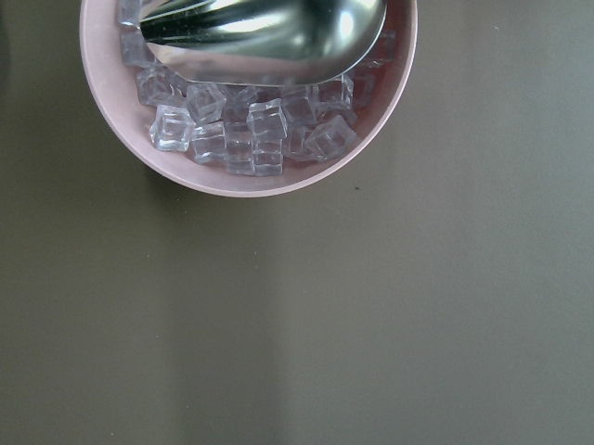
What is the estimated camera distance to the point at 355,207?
0.345 meters

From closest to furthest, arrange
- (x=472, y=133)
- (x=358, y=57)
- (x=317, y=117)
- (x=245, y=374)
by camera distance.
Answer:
(x=358, y=57) → (x=317, y=117) → (x=472, y=133) → (x=245, y=374)

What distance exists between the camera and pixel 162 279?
0.358 m

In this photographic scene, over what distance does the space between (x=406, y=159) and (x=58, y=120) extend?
28.8cm

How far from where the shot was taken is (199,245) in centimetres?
35.5

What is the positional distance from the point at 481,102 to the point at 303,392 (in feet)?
0.898

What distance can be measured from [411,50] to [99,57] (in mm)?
190

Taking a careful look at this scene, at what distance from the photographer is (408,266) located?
34.5 centimetres

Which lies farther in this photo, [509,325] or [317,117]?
[509,325]

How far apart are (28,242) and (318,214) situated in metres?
0.248

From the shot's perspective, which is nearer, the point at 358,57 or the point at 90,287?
the point at 358,57

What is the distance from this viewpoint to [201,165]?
301 millimetres

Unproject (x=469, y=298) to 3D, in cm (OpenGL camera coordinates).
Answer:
(13.7, -6.2, -34.3)

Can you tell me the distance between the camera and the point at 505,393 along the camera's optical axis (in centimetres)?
34.5

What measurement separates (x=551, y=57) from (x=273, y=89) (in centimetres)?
22.0

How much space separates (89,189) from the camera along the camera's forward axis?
1.175ft

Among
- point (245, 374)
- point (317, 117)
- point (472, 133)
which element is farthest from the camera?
point (245, 374)

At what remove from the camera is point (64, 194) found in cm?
36.0

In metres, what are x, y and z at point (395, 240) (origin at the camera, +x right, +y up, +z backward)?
(0.078, -0.016, -0.344)

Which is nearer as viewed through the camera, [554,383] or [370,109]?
[370,109]

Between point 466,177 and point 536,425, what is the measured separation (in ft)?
0.683

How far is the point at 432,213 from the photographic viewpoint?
34.1 cm

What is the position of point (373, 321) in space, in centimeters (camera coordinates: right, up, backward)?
(6.1, -8.2, -34.9)
